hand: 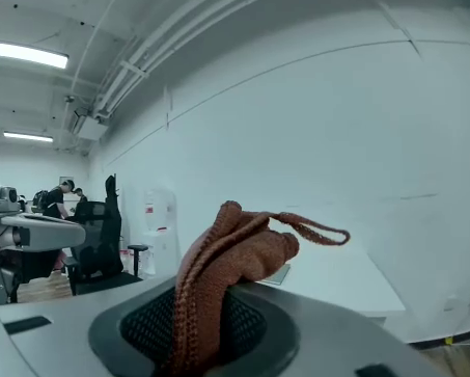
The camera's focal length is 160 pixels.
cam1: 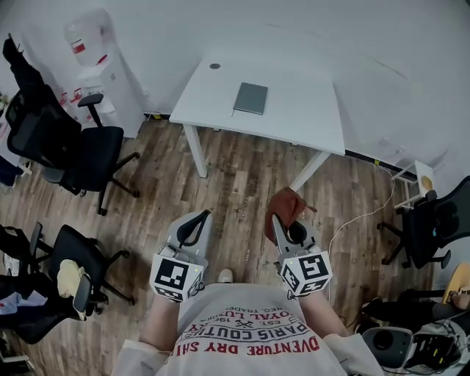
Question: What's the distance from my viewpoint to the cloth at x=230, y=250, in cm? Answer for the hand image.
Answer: That's 8.3 cm.

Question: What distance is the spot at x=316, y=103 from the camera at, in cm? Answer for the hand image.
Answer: It's about 103.8 cm away.

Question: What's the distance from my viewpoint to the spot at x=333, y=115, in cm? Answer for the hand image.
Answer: Somewhere near 98.0 cm.

